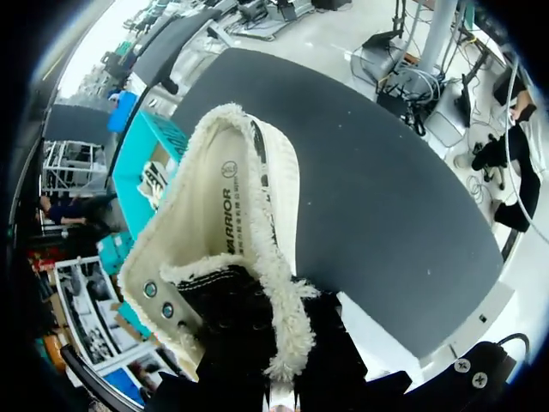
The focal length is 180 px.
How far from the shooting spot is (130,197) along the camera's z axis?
47.1 cm

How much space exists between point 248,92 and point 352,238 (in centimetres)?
46.2

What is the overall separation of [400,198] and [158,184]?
615 mm

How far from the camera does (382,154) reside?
319mm

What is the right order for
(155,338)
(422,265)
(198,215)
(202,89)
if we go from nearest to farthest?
1. (198,215)
2. (422,265)
3. (202,89)
4. (155,338)

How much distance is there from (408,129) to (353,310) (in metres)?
0.42

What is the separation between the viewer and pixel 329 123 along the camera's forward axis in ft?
1.16

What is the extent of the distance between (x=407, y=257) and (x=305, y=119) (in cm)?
37.7

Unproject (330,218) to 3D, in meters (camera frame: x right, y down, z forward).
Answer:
(0.104, 0.015, 0.362)

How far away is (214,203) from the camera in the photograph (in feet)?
0.37

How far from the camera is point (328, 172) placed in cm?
36.1

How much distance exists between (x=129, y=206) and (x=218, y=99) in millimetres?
452

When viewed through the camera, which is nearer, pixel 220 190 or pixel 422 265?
pixel 220 190

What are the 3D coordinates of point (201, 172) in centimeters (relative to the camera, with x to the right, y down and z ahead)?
(-5.3, -2.6, 11.3)

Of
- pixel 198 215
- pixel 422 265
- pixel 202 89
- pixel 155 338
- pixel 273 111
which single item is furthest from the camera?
pixel 155 338

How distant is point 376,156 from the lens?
12.76 inches

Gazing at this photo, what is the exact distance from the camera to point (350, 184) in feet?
1.14

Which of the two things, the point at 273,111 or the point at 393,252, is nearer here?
the point at 393,252

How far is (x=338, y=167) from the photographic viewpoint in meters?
0.35

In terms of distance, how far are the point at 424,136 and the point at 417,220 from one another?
87.5cm

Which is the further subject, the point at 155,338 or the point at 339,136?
the point at 155,338

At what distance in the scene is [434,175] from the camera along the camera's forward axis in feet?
0.91

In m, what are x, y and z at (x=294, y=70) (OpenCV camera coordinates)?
(0.039, -0.375, 0.378)
